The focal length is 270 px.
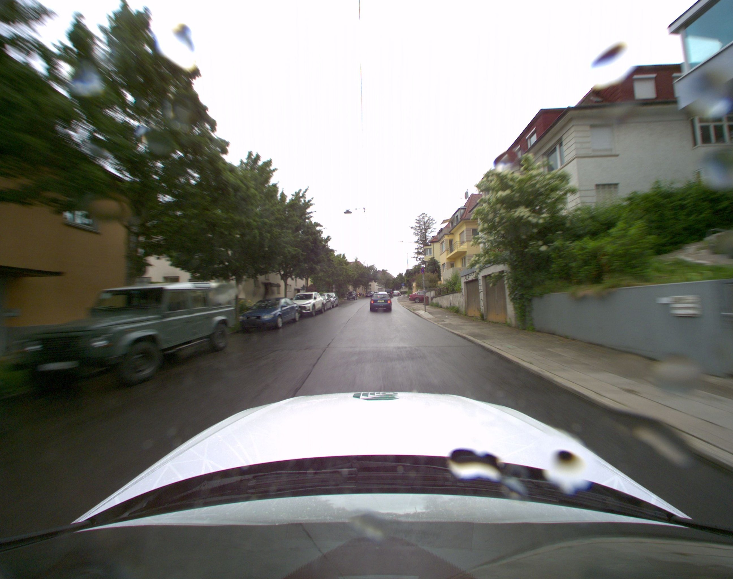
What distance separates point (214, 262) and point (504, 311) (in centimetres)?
1330

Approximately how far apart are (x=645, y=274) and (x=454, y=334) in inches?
201

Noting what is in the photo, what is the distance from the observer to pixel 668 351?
511cm

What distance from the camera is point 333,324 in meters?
12.6

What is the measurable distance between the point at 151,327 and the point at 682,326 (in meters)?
9.95

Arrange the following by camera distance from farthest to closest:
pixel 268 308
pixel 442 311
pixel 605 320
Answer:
pixel 442 311, pixel 268 308, pixel 605 320

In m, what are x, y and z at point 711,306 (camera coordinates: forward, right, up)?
(4.44, 5.50, -0.29)

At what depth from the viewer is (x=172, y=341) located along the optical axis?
601 centimetres

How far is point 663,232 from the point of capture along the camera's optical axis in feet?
32.6

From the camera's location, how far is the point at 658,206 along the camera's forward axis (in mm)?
10202

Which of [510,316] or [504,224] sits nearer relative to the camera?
[504,224]

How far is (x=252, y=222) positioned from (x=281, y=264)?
30.9 ft

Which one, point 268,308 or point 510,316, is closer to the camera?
point 510,316

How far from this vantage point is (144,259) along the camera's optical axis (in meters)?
8.26

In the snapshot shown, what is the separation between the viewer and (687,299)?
4.75m

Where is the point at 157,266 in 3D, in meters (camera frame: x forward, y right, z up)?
(22.32, -17.40, 1.72)

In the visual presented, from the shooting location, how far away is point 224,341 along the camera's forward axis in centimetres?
819

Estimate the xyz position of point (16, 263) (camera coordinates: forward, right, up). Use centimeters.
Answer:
(827, -1070, 74)

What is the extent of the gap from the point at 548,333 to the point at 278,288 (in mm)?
28351

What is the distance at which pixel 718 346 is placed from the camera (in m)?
4.37

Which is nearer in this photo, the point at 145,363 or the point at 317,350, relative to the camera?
the point at 145,363

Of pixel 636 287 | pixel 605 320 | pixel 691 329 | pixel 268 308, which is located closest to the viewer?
pixel 691 329

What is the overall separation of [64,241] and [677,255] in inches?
809
